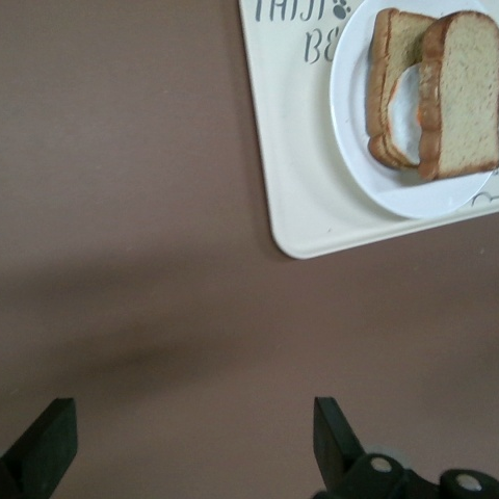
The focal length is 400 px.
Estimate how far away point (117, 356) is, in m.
0.341
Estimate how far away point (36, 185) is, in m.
0.305
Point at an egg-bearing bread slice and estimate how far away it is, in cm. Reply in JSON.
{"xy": [399, 30], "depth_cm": 35.7}
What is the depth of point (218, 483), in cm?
38.7
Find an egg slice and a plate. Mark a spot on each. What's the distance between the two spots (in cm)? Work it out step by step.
Egg slice: pixel (403, 101), depth ≈ 37.4 cm
Plate: pixel (401, 192), depth ≈ 41.9 cm
Difference across the image ≈ 8.1 cm
Depth difference = 41.9 - 37.4 = 4.5 cm
Straight-line distance = √(difference across the image² + depth difference²) = √(8.1² + 4.5²) = 9.3 cm
